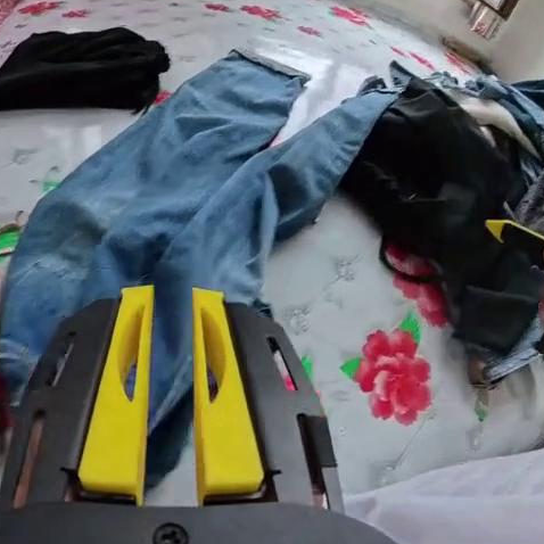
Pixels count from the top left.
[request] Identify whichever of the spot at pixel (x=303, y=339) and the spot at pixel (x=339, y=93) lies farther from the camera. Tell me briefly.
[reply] Farther: the spot at pixel (x=339, y=93)
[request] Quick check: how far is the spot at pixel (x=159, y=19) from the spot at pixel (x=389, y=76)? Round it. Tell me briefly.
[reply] Close to 81 cm.
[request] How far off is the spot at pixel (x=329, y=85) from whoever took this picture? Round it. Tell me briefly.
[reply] Estimated at 84 cm.
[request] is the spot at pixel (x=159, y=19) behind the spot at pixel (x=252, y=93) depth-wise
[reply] yes
